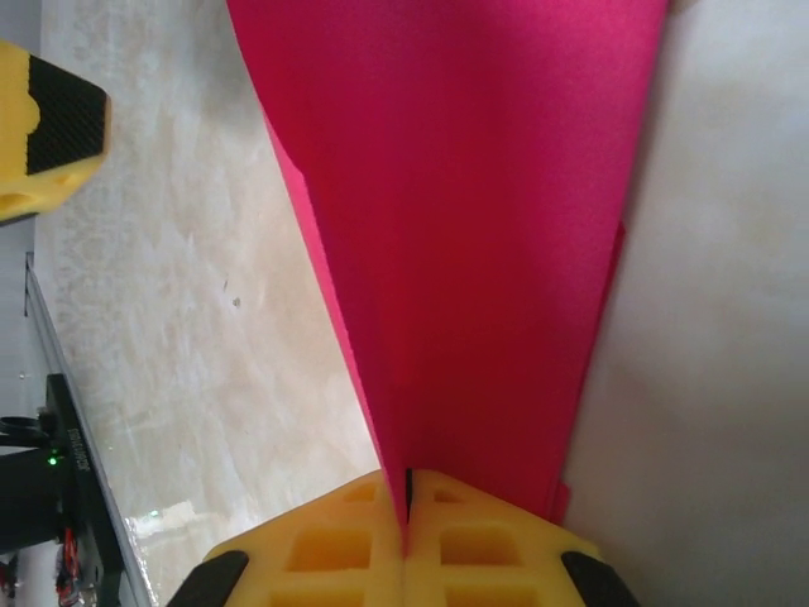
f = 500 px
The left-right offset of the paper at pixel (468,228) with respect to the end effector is 1 centimetre to the right.
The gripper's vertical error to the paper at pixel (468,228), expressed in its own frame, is 5 centimetres up.
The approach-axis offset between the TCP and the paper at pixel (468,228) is 1 centimetre.
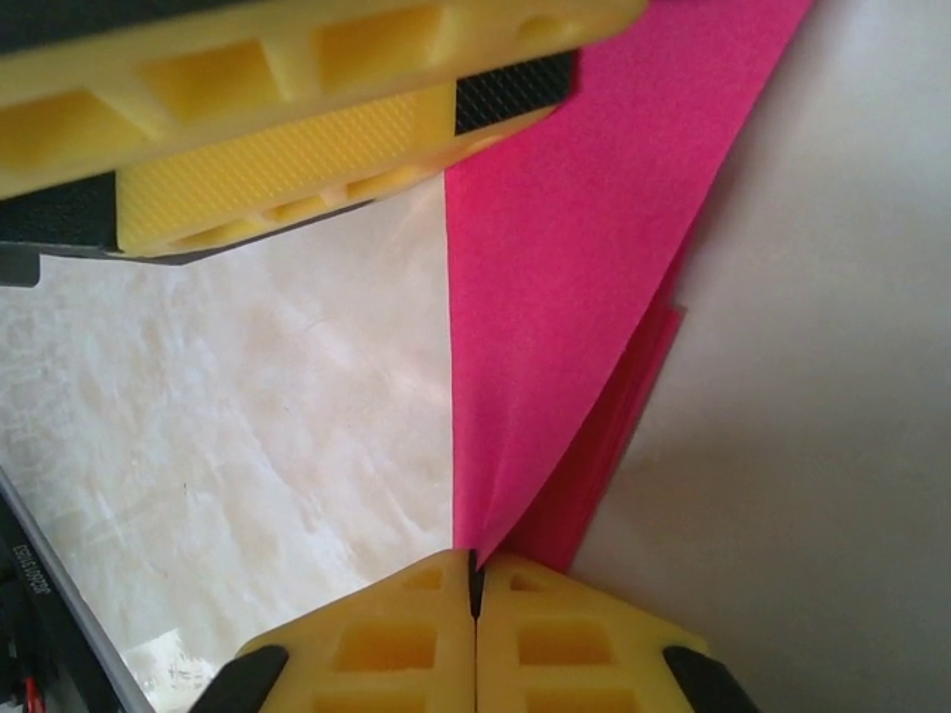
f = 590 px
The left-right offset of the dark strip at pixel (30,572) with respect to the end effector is 22 centimetres to the left.
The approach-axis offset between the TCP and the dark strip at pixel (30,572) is 15 centimetres.
